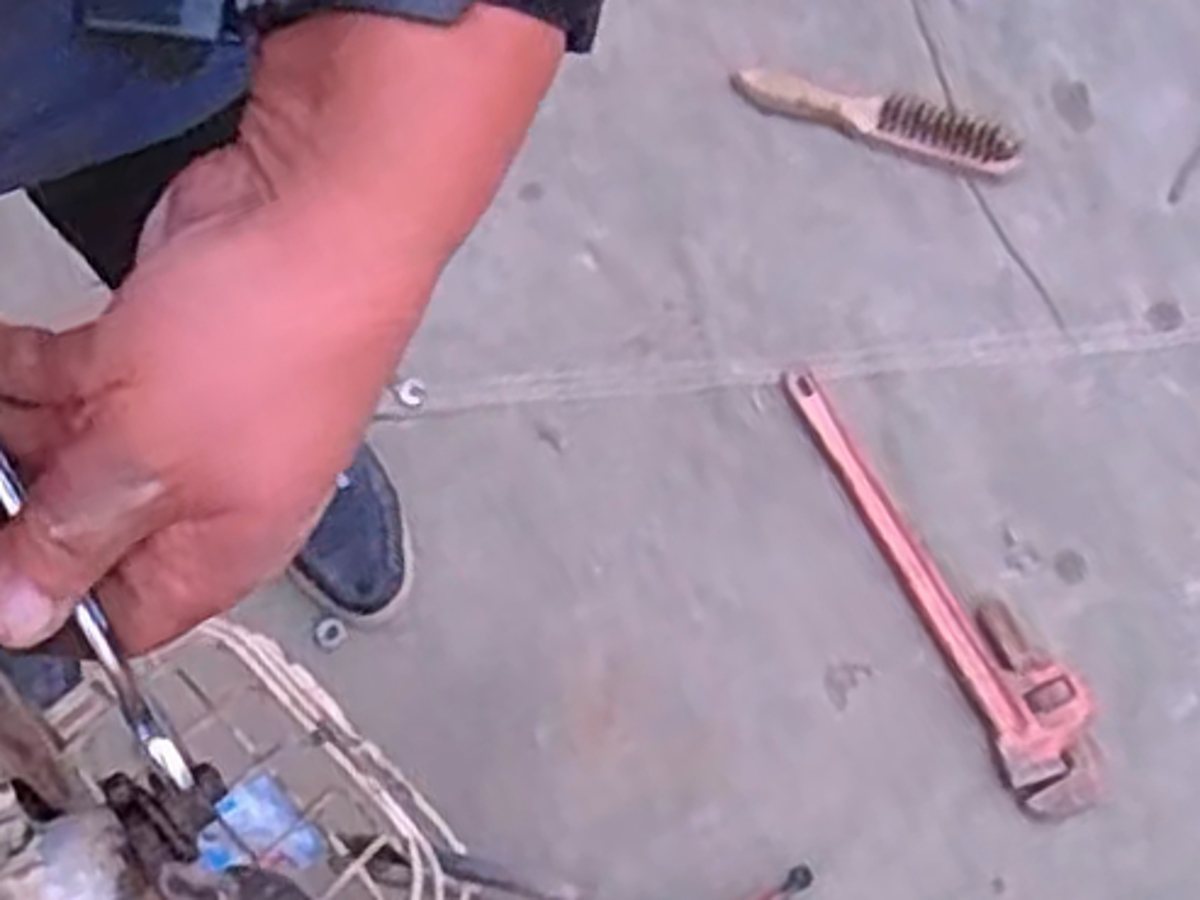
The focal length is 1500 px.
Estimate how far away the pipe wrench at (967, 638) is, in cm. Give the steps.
Edge pixels: (811, 371), (1063, 819)
Actual span across the line of sight ≈ 41.1 cm
Apparent span = √((1063 − 811)² + (819 − 371)²) = 514 px
Depth = focal length × actual span / apparent span = 1500 × 41.1 / 514 = 119.9 cm
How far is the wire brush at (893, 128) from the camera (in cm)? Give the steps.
Edge pixels: (736, 70), (1021, 160)
Actual span across the line of sight ≈ 26.9 cm
Apparent span = √((1021 − 736)² + (160 − 70)²) = 299 px
Depth = focal length × actual span / apparent span = 1500 × 26.9 / 299 = 134.9 cm
